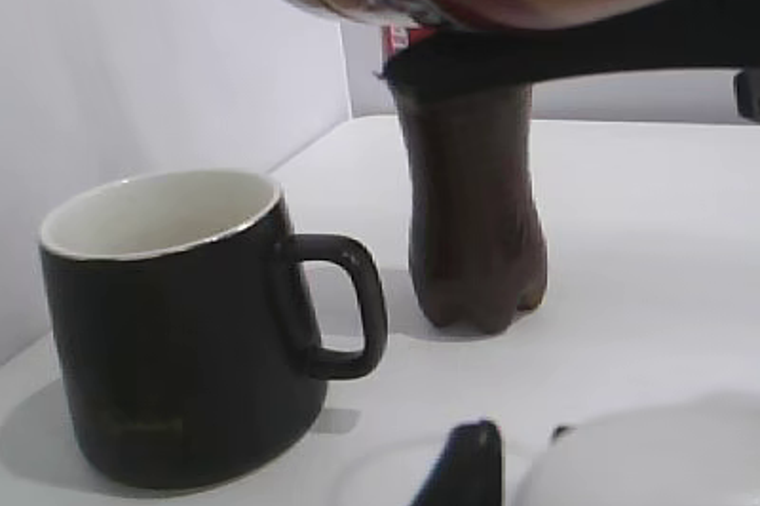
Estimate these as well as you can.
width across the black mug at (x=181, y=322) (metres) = 0.109
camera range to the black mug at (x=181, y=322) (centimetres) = 30.4
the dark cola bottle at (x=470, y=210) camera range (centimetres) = 38.7
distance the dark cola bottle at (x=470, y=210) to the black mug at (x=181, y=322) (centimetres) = 12.9
